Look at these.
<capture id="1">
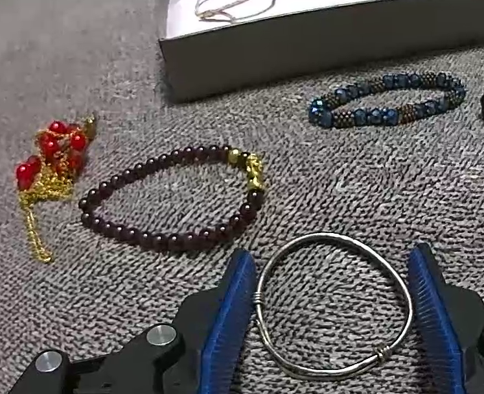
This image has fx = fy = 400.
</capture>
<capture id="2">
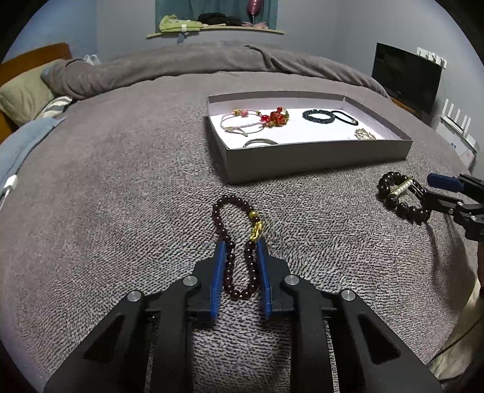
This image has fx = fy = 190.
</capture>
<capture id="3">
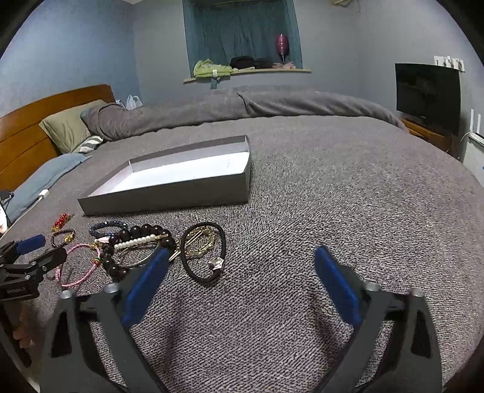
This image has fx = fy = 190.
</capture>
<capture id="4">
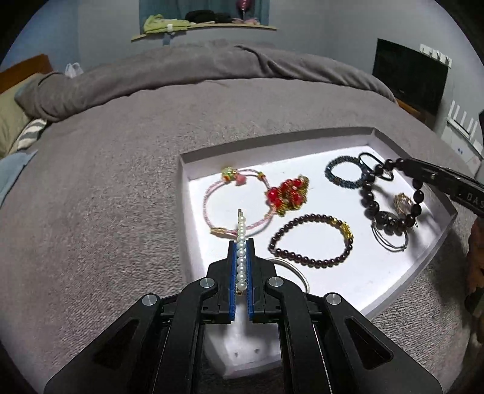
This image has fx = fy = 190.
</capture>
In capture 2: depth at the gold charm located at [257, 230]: 12.6 cm.
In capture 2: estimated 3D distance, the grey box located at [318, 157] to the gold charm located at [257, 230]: 9.4 cm.
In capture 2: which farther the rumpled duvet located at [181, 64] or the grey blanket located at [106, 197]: The rumpled duvet.
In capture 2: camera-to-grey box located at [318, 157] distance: 16.3 cm.
